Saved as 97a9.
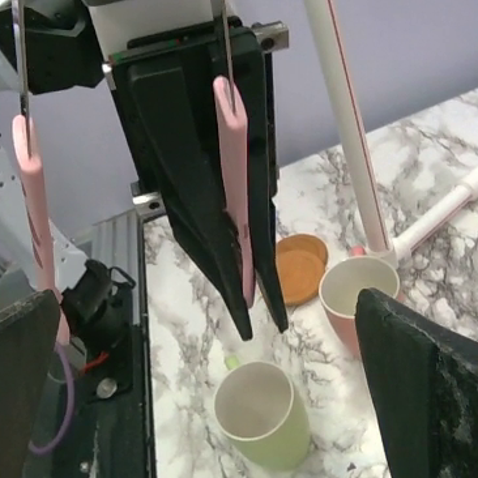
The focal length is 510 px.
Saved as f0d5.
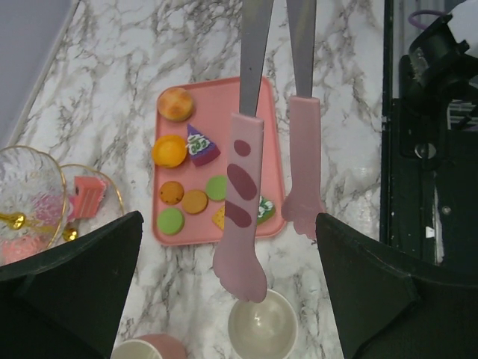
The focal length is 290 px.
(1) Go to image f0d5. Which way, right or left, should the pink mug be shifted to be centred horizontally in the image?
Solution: Right
